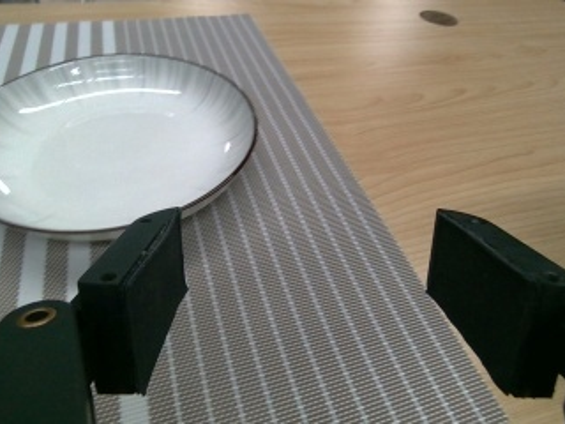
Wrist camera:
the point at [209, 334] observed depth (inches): 7
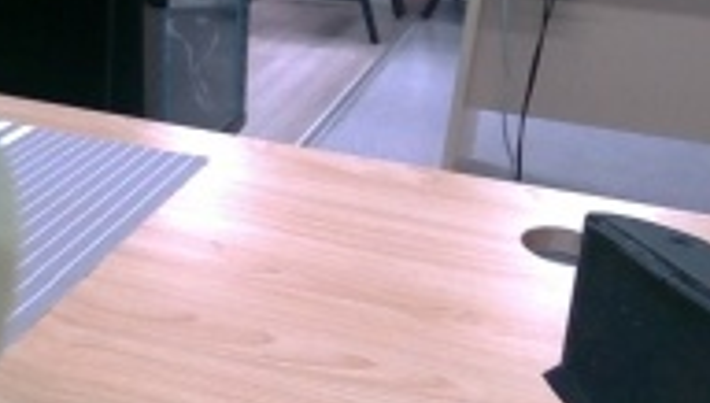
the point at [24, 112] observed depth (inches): 25
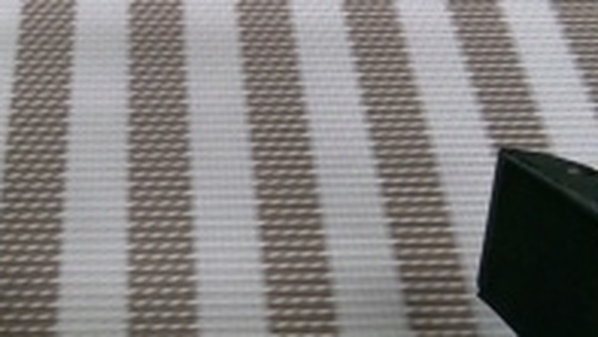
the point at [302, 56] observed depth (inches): 5
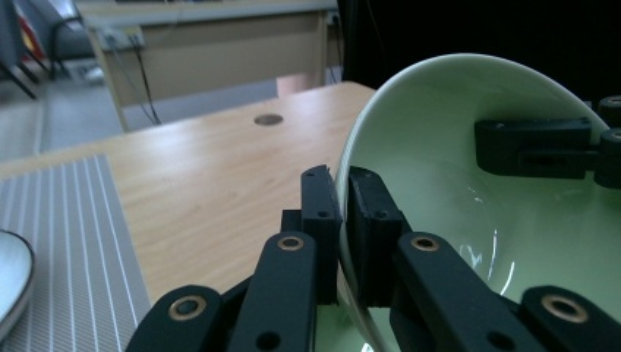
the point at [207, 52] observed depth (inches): 62
